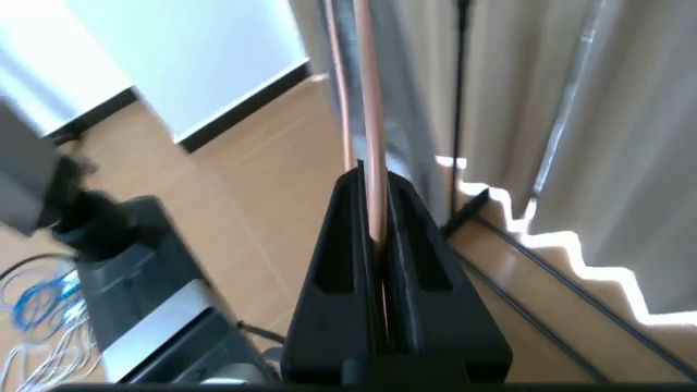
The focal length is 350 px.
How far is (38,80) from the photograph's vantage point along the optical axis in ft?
6.519

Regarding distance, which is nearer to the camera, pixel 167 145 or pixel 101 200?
pixel 101 200

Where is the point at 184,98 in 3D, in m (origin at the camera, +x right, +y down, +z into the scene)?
(-0.773, -0.474, 1.681)

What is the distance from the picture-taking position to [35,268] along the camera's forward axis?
1.622 meters

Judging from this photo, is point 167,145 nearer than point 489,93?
No

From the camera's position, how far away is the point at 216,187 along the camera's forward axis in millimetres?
1651

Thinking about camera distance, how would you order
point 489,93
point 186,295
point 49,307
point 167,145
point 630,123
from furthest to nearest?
point 167,145 → point 49,307 → point 489,93 → point 630,123 → point 186,295

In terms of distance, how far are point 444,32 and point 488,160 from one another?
0.429 m

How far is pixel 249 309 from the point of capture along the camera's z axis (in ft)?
4.126

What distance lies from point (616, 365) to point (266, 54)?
6.063ft

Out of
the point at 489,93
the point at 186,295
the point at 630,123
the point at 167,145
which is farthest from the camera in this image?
the point at 167,145

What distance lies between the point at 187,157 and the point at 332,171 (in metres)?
0.828

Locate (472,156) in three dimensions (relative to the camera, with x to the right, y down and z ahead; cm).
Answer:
(41.4, -13.6, 116.1)

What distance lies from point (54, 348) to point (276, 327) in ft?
2.978

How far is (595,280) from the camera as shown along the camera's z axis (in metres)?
1.026

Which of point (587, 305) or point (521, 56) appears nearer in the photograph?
point (521, 56)

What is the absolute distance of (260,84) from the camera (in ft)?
6.189

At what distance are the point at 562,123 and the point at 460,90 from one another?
0.280 m

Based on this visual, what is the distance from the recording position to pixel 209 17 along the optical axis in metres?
1.538

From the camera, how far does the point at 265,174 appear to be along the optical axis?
1613 mm

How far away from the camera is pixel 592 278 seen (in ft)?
3.378

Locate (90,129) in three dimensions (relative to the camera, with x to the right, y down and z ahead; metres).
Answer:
(-1.636, -0.441, 2.241)

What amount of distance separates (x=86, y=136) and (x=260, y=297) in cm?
178.6
